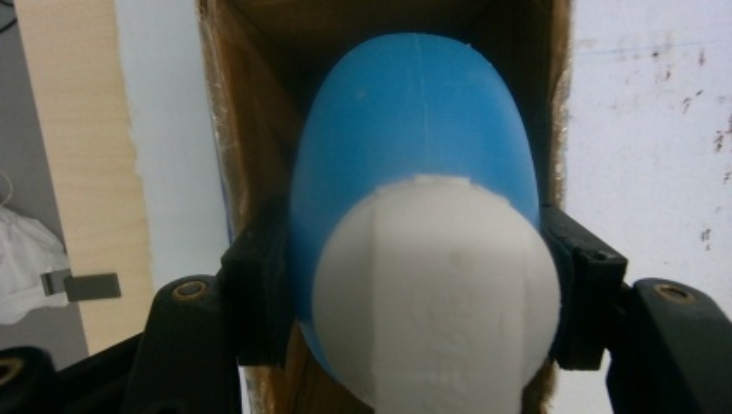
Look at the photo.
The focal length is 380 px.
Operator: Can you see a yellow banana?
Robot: no
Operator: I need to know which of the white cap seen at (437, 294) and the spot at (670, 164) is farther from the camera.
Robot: My answer is the spot at (670, 164).
